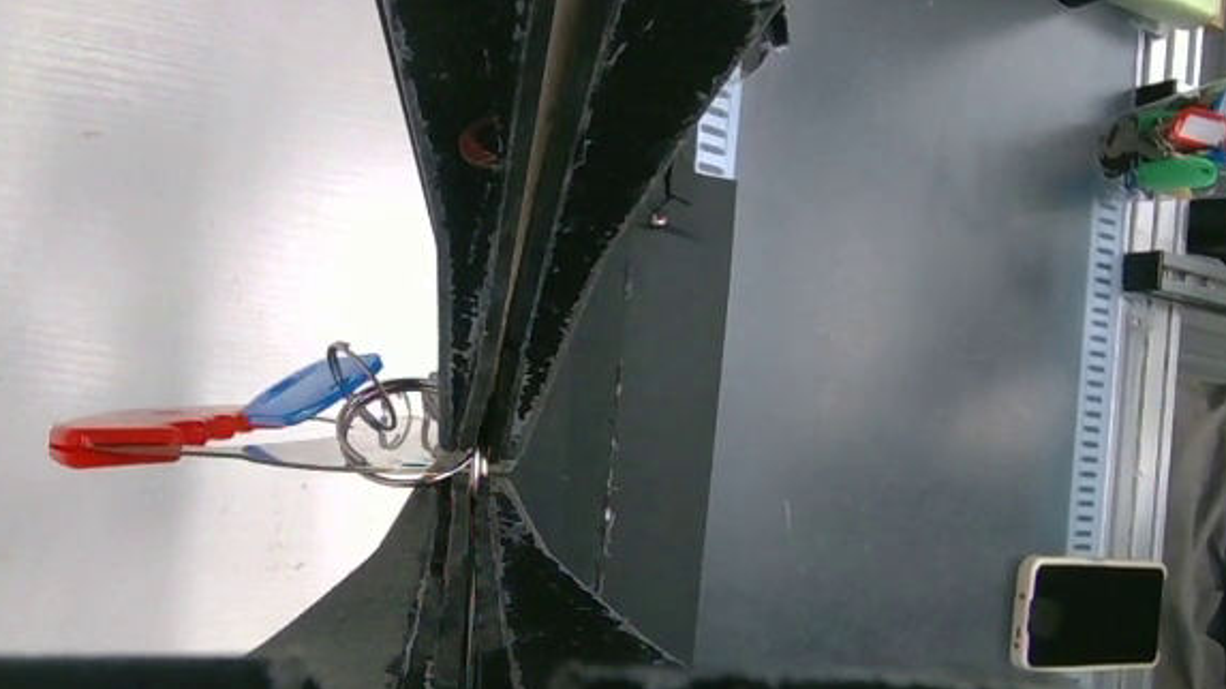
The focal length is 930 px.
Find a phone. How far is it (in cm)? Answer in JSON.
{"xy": [1092, 600], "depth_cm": 65.9}
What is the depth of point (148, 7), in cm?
37.6
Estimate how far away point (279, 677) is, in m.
0.034
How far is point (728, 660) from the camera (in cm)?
52.0
